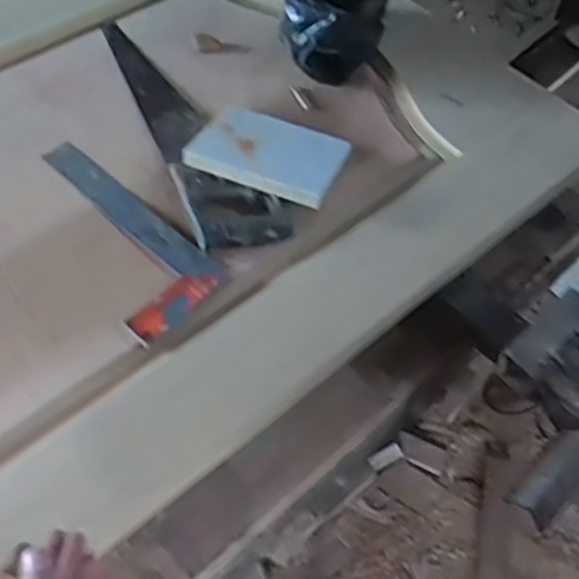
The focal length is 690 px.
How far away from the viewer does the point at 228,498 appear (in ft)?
2.509

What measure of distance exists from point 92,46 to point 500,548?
1297 mm

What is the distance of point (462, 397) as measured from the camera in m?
1.655

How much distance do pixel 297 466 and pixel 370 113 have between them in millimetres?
492

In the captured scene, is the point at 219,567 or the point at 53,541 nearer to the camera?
the point at 53,541

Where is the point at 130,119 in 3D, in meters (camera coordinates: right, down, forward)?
(-0.210, -0.224, 0.907)

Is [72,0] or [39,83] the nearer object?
[39,83]

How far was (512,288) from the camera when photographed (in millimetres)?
888

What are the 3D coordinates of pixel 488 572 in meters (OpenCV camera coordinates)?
(0.427, 0.606, 1.488)

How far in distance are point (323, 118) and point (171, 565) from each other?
60.9 centimetres

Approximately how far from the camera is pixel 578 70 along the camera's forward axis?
8.174 feet

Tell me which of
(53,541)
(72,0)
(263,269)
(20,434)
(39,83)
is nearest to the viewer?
(53,541)

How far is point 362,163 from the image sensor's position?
92.5cm

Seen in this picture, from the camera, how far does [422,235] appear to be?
2.775ft

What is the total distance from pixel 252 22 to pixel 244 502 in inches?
27.55

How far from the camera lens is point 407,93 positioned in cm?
97.4

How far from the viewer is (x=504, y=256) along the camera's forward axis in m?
0.914

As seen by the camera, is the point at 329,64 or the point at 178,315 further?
the point at 329,64

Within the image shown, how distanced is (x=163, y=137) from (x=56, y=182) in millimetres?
147

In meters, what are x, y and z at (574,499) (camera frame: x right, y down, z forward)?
(0.650, 0.478, 1.582)

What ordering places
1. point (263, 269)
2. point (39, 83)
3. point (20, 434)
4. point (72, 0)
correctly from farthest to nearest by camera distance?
1. point (72, 0)
2. point (39, 83)
3. point (263, 269)
4. point (20, 434)

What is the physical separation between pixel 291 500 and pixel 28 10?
2.811ft

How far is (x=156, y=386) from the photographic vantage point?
2.347ft
